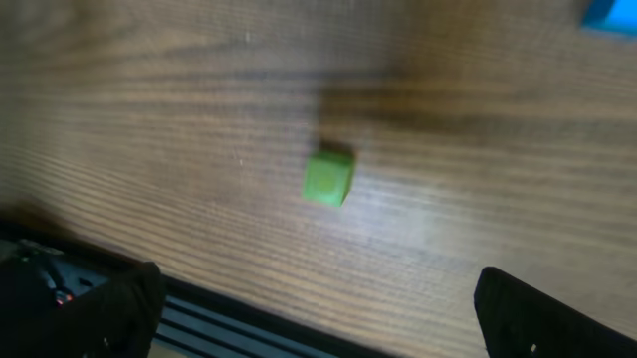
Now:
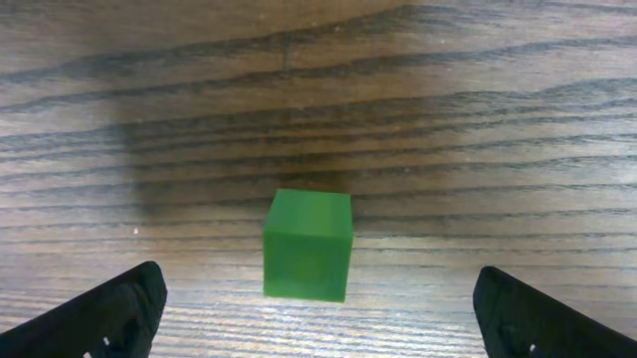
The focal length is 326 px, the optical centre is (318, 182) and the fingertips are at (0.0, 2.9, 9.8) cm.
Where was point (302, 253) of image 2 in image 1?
[323, 176]
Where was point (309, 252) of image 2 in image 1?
[327, 175]
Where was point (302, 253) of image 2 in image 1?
[323, 176]
